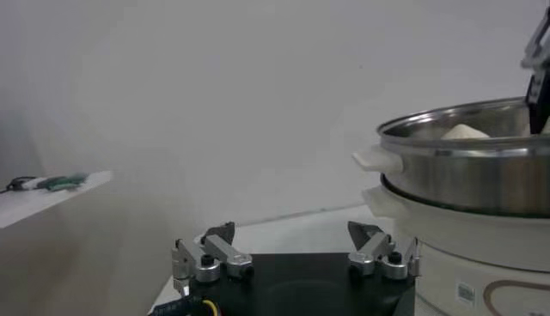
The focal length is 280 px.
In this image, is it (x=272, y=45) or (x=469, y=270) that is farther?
(x=272, y=45)

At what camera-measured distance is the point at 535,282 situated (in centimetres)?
24.8

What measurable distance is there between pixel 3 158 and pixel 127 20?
44.7 centimetres

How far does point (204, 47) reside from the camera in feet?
2.007

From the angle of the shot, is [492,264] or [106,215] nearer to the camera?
[492,264]

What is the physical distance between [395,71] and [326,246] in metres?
0.408

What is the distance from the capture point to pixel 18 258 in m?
0.716

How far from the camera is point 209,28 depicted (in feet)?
1.979

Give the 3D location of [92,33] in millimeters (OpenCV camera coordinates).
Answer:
(-400, -274, 603)

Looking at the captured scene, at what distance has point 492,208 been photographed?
252mm

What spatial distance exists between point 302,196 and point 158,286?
453 mm

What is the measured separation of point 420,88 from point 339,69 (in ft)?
0.626

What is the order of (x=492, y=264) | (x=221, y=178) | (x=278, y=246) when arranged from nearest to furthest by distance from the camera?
(x=492, y=264) → (x=278, y=246) → (x=221, y=178)

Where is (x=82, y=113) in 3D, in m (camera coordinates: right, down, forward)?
(-0.449, -0.108, 0.641)

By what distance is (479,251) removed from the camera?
0.885ft

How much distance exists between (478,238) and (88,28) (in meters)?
0.773

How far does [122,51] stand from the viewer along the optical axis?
0.612 meters

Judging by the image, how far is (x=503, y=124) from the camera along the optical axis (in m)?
0.432

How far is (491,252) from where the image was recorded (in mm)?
264

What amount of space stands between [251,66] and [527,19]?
0.608m

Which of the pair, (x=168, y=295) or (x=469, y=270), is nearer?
(x=469, y=270)

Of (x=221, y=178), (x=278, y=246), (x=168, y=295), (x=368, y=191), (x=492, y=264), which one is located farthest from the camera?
(x=221, y=178)

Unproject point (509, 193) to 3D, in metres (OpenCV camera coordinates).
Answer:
(0.200, 0.028, 0.242)
